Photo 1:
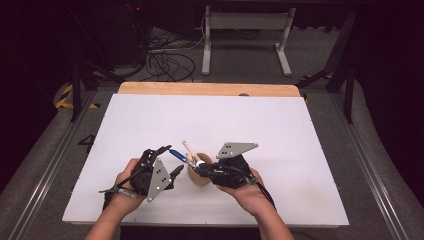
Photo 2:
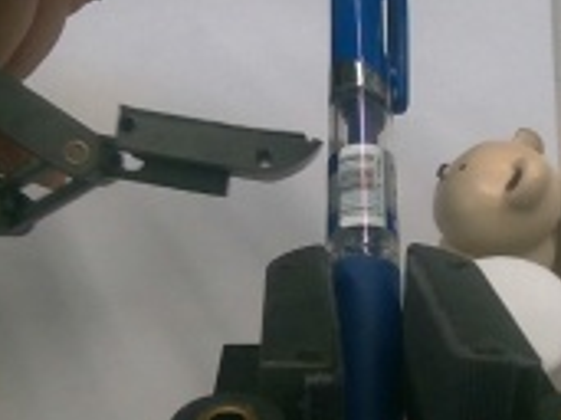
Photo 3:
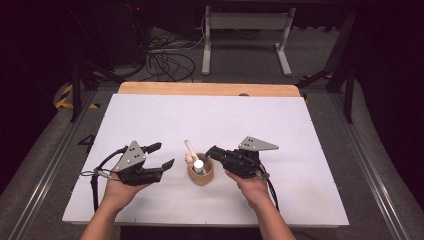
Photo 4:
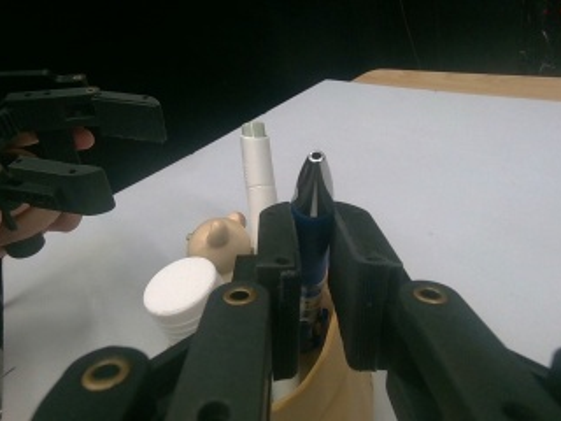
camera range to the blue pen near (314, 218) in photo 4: 9.5 cm.
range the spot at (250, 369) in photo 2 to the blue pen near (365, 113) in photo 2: 4.0 cm.
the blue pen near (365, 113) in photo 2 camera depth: 10.1 cm.
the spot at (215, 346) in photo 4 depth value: 5.5 cm.
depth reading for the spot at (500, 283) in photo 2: 12.0 cm.
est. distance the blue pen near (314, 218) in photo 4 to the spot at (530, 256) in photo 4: 19.2 cm.
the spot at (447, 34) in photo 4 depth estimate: 129.0 cm.
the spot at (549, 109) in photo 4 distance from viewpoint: 35.4 cm.
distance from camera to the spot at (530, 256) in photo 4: 22.6 cm.
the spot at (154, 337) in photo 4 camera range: 25.4 cm.
